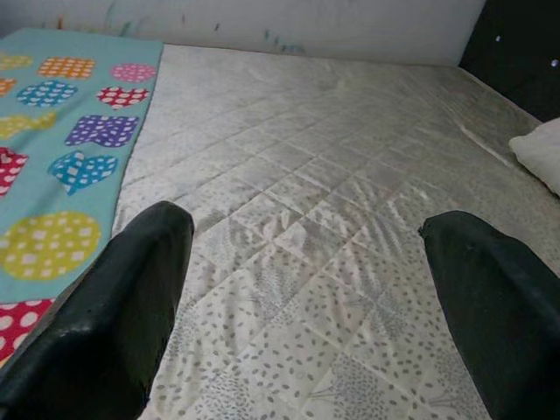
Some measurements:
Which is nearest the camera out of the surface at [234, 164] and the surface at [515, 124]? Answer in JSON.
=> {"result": "surface at [234, 164]"}
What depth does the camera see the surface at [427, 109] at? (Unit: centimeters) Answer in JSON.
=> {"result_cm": 112.4}
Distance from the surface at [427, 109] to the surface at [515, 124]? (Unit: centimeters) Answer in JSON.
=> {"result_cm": 28.5}
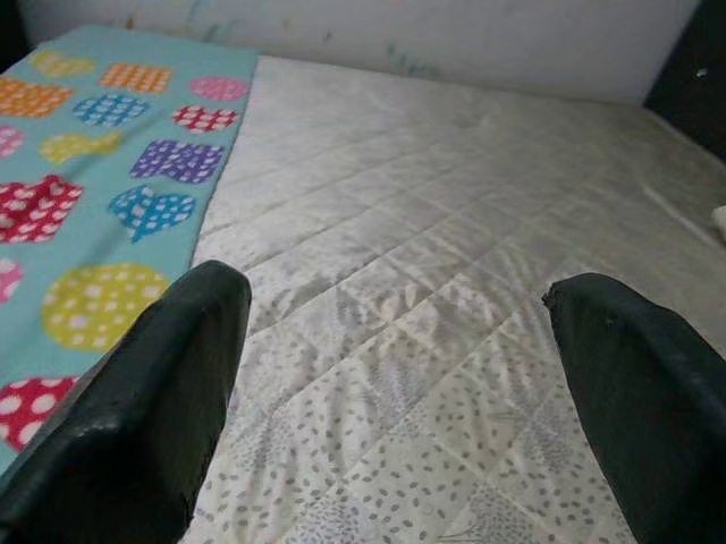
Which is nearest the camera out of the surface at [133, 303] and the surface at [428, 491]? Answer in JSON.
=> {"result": "surface at [428, 491]"}
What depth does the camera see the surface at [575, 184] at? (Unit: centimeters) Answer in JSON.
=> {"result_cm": 97.8}
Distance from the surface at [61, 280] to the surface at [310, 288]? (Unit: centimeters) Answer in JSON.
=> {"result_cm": 29.3}
